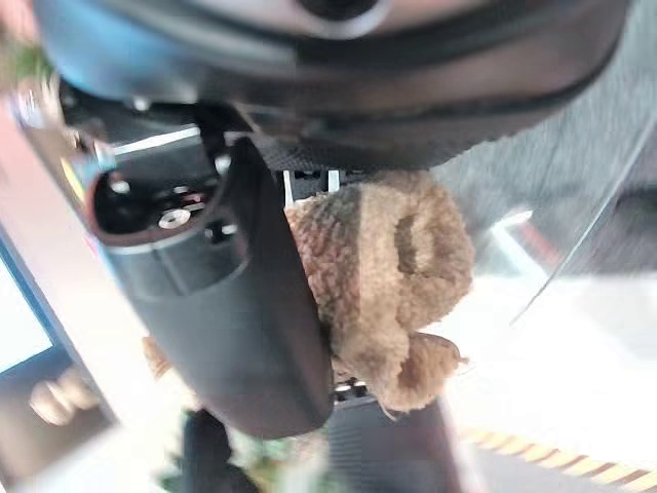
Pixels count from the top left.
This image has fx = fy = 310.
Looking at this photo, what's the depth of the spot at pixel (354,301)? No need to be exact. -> ~85 mm
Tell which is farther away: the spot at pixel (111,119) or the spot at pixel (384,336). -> The spot at pixel (384,336)
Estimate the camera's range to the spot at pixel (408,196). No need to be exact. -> ~84 mm
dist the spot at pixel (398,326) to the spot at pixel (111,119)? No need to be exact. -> ~80 mm
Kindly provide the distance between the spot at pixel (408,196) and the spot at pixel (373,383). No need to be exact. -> ~54 mm
